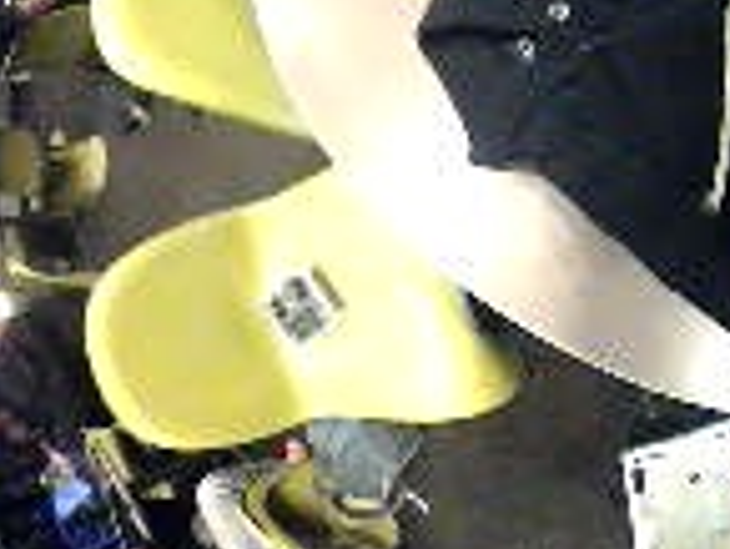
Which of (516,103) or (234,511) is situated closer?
(516,103)

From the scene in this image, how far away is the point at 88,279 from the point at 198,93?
1.274 metres

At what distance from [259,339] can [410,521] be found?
104.3 cm

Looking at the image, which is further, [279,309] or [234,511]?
[234,511]

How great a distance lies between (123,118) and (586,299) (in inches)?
98.81

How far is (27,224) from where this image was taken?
234.3cm

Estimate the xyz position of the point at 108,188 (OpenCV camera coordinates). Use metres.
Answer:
(-1.738, -0.602, 2.190)

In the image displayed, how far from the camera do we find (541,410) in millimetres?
1028

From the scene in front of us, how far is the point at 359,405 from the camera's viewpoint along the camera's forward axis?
746 millimetres

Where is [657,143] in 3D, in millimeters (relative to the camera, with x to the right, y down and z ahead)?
(175, -78, 187)

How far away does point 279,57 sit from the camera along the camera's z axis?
336 mm

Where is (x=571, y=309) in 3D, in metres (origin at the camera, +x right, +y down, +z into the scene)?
(0.144, 0.024, 0.246)

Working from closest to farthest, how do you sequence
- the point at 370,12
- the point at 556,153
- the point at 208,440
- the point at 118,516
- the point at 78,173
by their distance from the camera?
the point at 556,153 < the point at 370,12 < the point at 208,440 < the point at 118,516 < the point at 78,173

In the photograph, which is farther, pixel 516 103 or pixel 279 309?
pixel 279 309

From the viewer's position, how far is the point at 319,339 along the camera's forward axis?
791 mm

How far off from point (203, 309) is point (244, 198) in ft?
2.948

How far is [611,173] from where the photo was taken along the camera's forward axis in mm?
204

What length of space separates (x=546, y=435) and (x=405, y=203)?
103.9 centimetres

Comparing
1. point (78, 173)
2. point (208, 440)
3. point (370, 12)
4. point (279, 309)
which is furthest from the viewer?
point (78, 173)

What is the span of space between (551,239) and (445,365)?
44.1 centimetres

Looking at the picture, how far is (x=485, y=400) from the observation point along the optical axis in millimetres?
633

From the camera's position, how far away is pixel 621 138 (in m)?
0.198

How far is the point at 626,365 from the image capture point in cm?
22.9
